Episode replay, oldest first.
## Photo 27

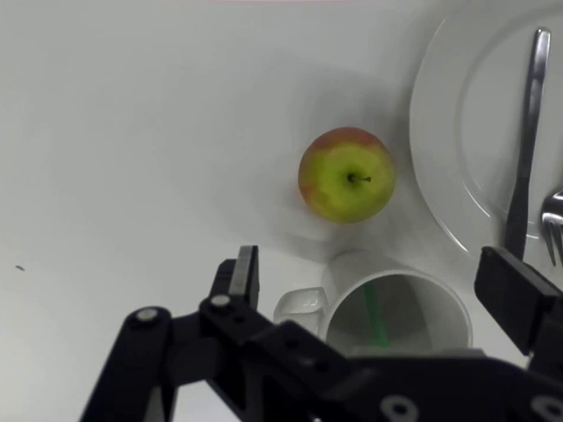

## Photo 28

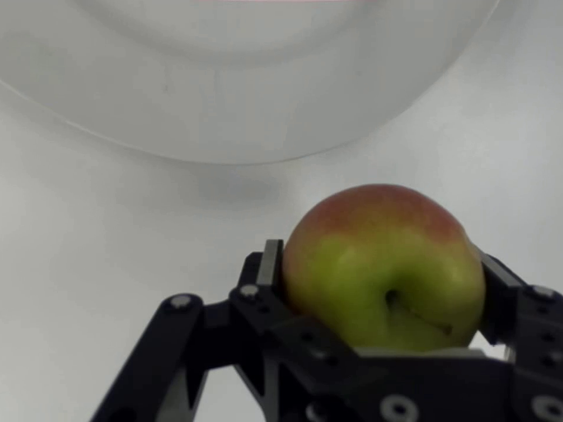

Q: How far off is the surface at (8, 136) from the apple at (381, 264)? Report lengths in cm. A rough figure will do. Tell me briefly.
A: Close to 17 centimeters.
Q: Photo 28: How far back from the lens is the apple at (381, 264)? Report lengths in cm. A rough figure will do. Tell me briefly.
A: It's 12 centimeters away.
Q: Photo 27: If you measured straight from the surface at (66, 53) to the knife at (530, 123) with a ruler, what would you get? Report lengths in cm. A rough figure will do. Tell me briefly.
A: I get 36 centimeters.
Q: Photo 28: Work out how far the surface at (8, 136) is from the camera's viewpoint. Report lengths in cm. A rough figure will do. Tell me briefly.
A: Roughly 19 centimeters.
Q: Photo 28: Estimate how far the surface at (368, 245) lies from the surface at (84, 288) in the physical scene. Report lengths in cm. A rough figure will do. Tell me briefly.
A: Looks like 15 centimeters.
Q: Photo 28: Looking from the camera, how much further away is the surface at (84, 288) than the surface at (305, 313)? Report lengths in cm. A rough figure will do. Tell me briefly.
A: About 8 centimeters further away.
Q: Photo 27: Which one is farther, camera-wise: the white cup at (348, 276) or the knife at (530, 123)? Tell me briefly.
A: The knife is deeper.
